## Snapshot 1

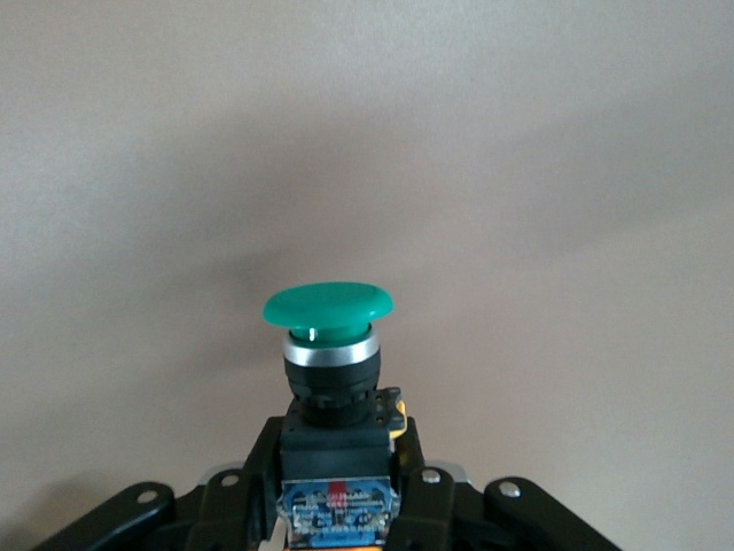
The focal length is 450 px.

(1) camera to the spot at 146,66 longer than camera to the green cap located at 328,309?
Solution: Yes.
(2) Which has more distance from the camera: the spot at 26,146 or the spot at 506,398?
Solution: The spot at 506,398 is the farther one.
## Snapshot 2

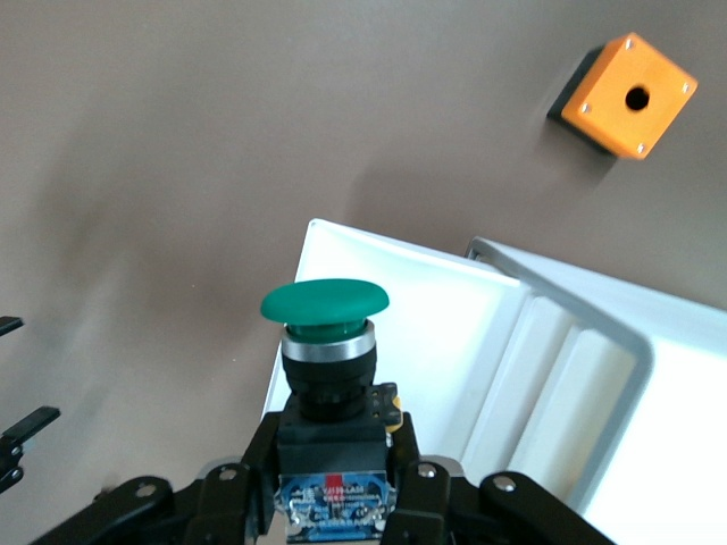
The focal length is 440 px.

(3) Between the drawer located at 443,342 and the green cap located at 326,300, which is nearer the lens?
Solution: The green cap is nearer the lens.
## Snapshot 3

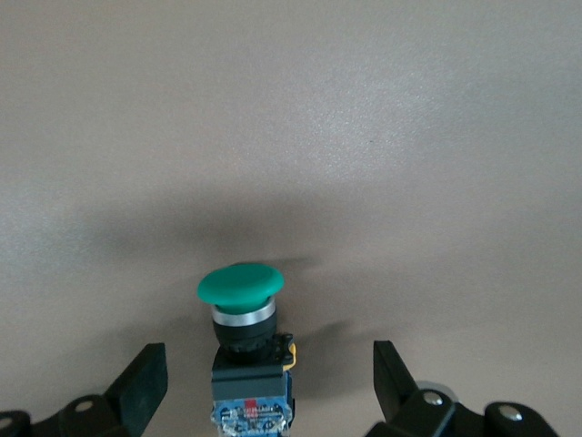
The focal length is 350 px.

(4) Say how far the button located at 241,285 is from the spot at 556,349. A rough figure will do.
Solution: I get 17 cm.
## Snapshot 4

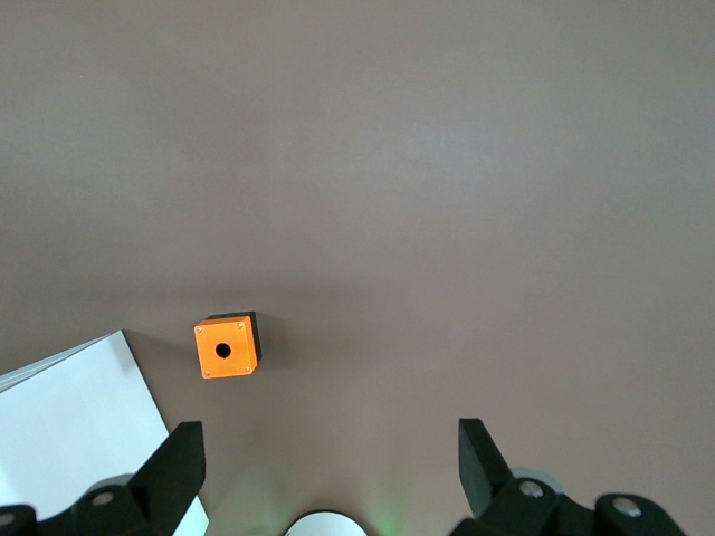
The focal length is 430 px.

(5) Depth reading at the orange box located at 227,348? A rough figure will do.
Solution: That's 61 cm.
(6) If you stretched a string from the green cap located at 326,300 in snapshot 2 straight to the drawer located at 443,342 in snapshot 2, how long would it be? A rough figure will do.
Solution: I get 30 cm.
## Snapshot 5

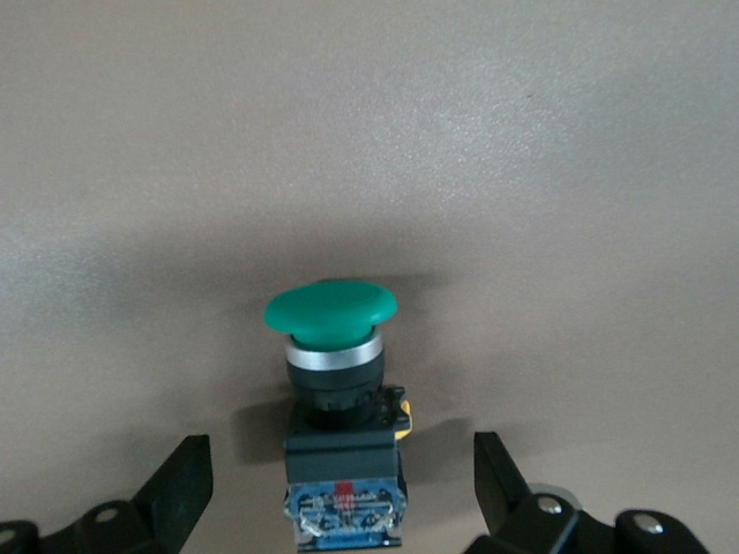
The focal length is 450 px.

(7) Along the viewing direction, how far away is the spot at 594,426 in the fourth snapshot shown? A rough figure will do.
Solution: Roughly 68 cm.
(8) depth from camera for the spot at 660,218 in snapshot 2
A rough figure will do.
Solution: 47 cm or so.
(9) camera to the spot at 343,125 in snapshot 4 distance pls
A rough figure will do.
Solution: Depth: 61 cm.
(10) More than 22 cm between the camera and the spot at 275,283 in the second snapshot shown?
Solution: Yes.
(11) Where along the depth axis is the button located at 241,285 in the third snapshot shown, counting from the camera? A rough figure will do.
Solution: 16 cm from the camera.
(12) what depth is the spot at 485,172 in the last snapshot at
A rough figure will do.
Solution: 14 cm from the camera.
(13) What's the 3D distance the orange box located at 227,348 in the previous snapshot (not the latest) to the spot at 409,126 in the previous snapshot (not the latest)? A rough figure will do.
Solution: Looks like 41 cm.
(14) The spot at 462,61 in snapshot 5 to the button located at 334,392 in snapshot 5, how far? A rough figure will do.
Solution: 11 cm
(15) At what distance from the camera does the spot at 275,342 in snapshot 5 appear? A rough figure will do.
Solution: It's roughly 15 cm from the lens.
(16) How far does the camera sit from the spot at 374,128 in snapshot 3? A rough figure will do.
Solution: About 17 cm.
